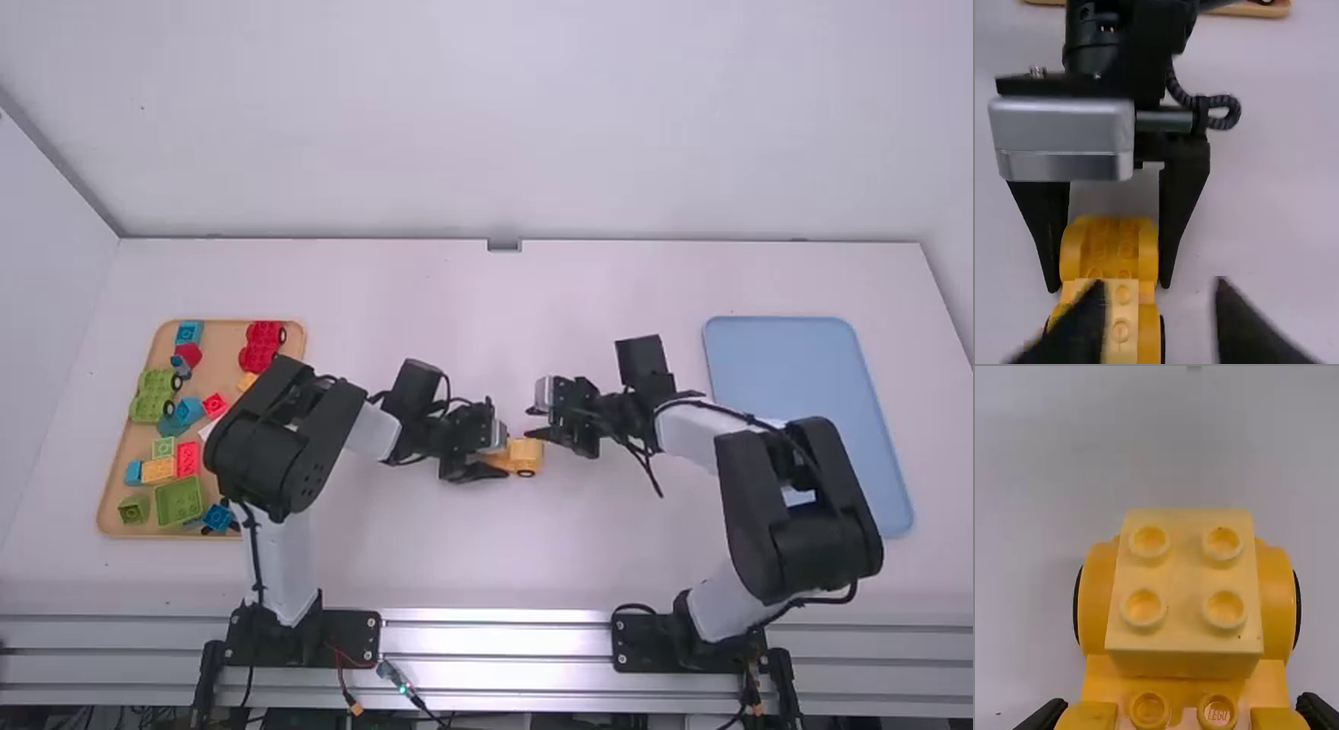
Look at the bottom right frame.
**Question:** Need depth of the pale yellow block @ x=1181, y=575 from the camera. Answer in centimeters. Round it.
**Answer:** I'd say 8 centimeters.

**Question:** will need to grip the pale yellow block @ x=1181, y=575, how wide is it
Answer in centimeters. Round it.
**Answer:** Around 3 centimeters, I'd say.

